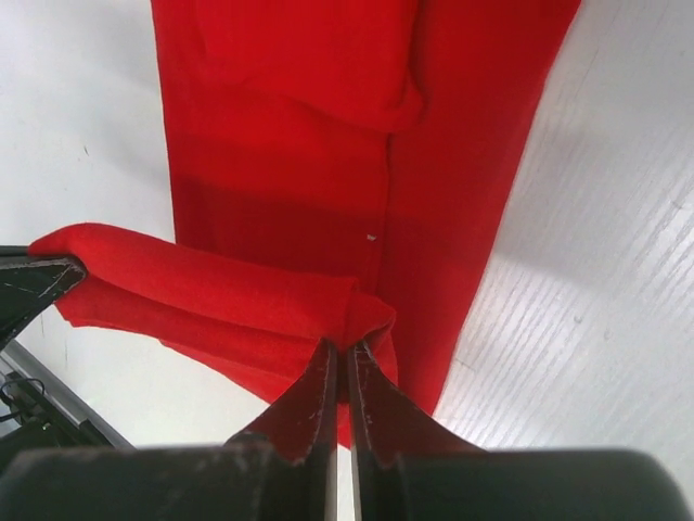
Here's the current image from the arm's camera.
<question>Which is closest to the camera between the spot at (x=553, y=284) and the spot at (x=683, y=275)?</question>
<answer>The spot at (x=683, y=275)</answer>
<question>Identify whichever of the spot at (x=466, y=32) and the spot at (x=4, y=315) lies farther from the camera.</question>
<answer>The spot at (x=4, y=315)</answer>
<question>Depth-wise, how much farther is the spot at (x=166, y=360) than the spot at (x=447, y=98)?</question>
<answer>187 millimeters</answer>
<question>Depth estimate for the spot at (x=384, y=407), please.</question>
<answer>87 millimeters</answer>
